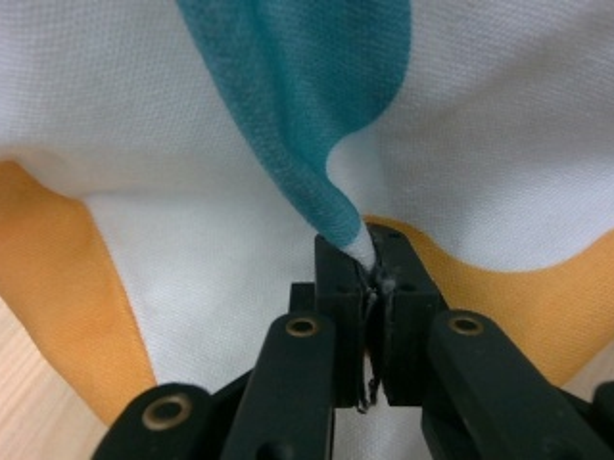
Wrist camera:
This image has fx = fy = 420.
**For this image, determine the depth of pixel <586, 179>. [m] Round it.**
0.10

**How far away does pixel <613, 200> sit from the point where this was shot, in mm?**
107

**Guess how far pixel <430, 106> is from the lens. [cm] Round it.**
11

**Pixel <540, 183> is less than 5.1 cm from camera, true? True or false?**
false

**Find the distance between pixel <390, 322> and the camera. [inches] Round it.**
3

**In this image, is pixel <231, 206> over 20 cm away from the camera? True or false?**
false

